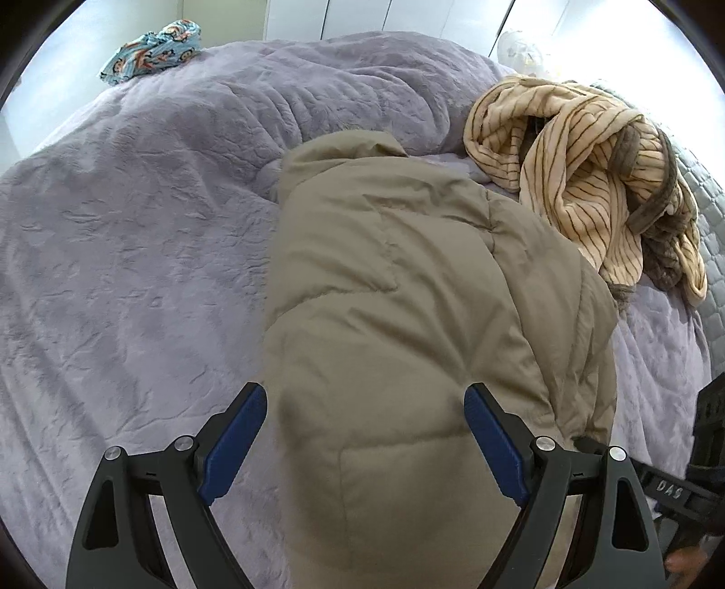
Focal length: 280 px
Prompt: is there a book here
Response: no

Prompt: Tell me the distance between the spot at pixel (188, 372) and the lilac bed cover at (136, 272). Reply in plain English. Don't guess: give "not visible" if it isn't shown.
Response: Roughly 110 millimetres in a straight line.

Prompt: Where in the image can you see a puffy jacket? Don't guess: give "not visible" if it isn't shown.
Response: (408, 281)

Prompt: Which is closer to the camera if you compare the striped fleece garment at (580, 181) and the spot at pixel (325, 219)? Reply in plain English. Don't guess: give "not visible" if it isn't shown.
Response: The spot at pixel (325, 219) is in front.

